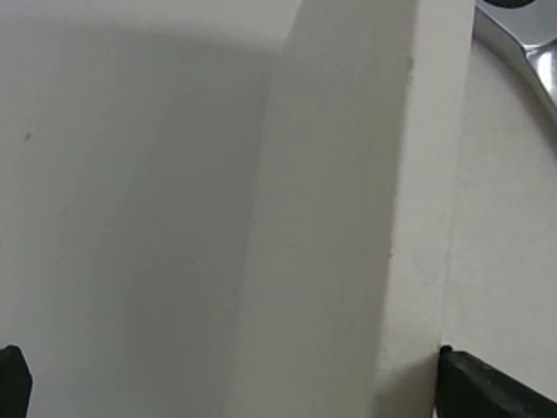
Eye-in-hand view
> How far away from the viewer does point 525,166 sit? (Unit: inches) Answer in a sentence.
Seen from the camera, point 525,166 lies at a depth of 7.6 inches.
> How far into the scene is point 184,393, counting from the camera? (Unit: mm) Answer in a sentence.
From the viewpoint of this photo, point 184,393 is 390 millimeters away.
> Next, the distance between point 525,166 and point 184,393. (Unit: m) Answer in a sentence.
Point 525,166 and point 184,393 sit about 0.257 meters from each other.
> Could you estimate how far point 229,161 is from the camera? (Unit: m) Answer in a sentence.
Along the camera's viewing axis, point 229,161 is 0.421 meters out.
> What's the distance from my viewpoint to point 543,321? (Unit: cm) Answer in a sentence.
Point 543,321 sits 18.6 centimeters from the camera.
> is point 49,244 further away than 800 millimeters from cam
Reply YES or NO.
NO
